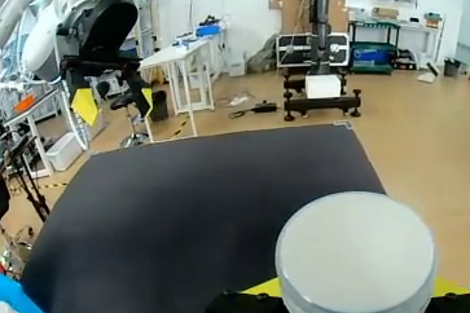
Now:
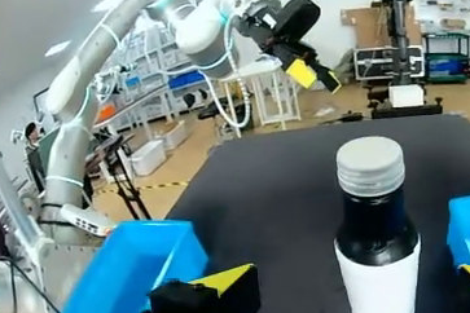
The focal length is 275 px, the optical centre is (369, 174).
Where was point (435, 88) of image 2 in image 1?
[357, 78]
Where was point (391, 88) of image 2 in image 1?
[308, 78]
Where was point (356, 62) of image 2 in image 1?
[278, 48]
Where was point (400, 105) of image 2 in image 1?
[315, 96]
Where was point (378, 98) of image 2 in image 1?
[295, 88]
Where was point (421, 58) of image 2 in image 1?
[346, 47]
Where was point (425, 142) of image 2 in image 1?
[280, 168]
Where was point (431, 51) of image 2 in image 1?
[358, 39]
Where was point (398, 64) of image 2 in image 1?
[316, 52]
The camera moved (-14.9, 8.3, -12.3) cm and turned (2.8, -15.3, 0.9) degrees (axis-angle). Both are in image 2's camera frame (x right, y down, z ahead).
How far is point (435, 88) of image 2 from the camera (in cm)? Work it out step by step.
In image 1: (357, 78)
Lens distortion: too large to triangulate
Depth by eye ≈ 355.1 cm
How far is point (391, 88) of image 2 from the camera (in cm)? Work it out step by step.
In image 1: (308, 78)
Lens distortion: too large to triangulate
Depth by eye ≈ 252.2 cm
